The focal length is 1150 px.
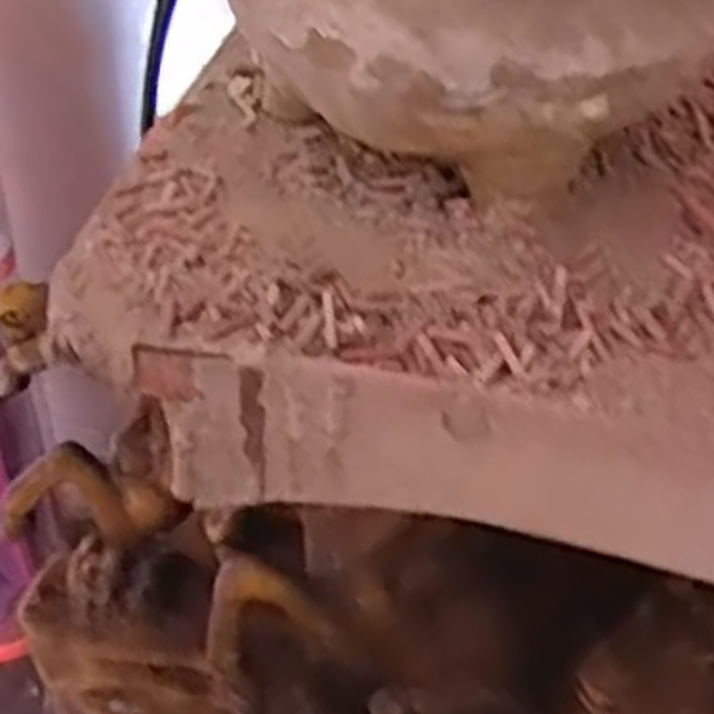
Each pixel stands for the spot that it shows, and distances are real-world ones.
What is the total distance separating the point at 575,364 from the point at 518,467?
0.066 ft

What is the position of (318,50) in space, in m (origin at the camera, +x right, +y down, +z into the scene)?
(-0.007, -0.052, 0.193)

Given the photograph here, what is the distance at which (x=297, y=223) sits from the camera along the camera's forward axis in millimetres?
225

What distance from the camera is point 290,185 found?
0.759 feet

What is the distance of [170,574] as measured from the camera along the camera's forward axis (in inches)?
16.45

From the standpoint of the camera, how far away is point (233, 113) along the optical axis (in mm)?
245

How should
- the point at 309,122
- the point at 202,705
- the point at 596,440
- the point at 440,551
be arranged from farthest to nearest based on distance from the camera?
1. the point at 202,705
2. the point at 440,551
3. the point at 309,122
4. the point at 596,440

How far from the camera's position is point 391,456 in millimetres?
202

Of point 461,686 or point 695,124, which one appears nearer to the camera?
point 695,124

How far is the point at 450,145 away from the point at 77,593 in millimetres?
284

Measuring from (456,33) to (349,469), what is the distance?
0.08 m

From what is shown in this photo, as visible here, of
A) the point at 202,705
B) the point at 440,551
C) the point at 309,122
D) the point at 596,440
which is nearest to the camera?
the point at 596,440

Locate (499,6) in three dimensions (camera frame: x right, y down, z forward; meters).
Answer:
(0.024, -0.058, 0.186)

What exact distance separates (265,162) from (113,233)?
3.7 centimetres

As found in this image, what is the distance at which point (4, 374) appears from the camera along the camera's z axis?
0.40 m

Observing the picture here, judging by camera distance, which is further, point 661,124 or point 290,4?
point 661,124

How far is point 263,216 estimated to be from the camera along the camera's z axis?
224 mm

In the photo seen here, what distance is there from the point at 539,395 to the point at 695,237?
0.06 metres

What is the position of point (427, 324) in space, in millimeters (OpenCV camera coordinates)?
(12, -6, 202)

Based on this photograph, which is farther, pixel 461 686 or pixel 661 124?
pixel 461 686

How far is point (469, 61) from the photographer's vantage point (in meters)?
0.18

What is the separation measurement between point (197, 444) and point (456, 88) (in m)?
0.08

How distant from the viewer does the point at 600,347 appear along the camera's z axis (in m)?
0.20
